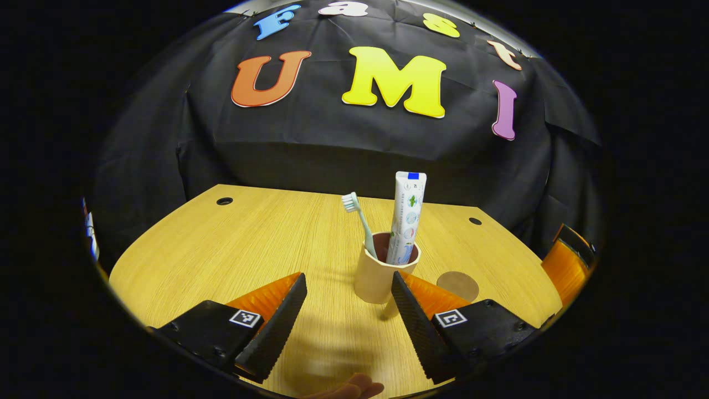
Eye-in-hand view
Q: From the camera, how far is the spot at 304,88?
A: It's roughly 0.431 metres from the lens.
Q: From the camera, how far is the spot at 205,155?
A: It's roughly 0.480 metres from the lens.
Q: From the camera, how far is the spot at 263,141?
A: It's roughly 0.477 metres from the lens.
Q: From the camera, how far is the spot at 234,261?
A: It's roughly 0.240 metres from the lens.
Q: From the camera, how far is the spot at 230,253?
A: It's roughly 0.253 metres from the lens.
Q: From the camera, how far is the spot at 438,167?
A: It's roughly 0.538 metres from the lens.
